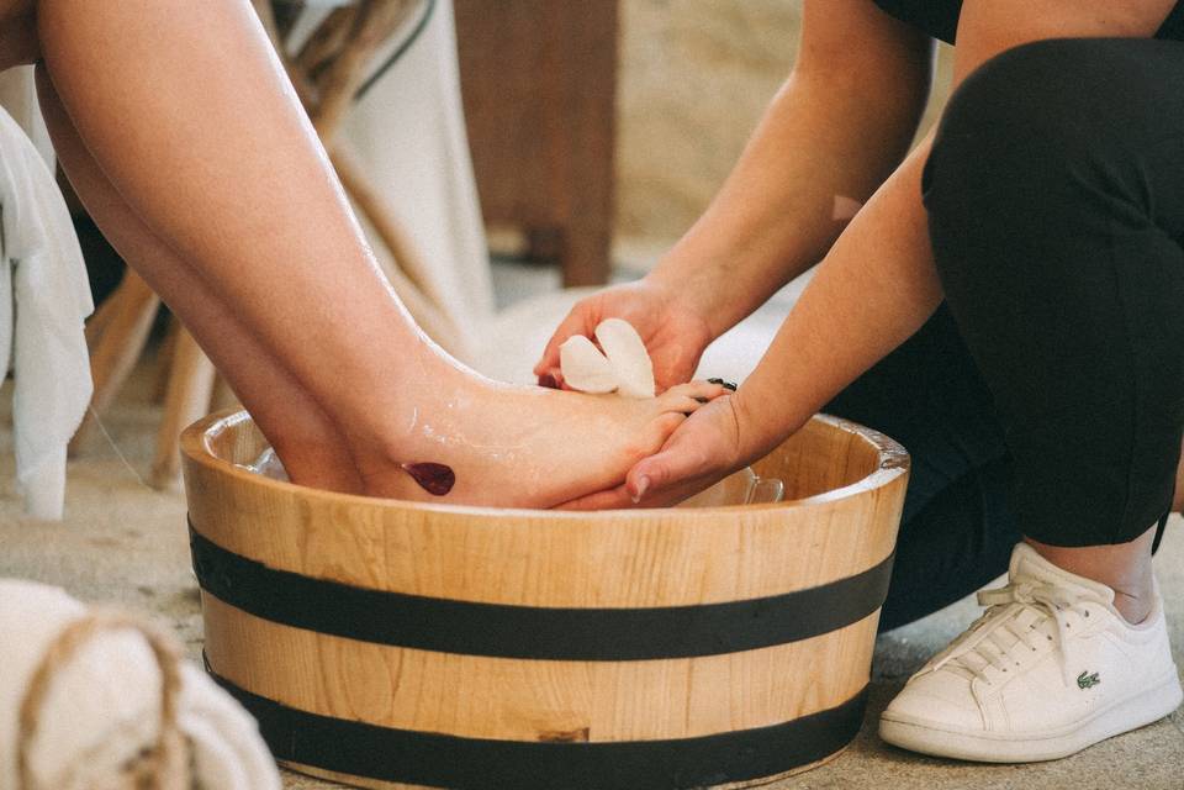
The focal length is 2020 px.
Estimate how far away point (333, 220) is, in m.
1.14
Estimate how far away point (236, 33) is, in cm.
112.4
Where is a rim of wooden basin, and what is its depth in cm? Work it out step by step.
Location: (867, 483)
Edges: (186, 458), (907, 473)
Size in pixels = √((907 − 186)² + (473 − 458)²) = 721 px
Real size ≈ 43.0 cm
Distance = focal length × real size ÷ size in pixels = 2020 × 43.0 ÷ 721 = 120.5 cm
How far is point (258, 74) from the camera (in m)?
1.13
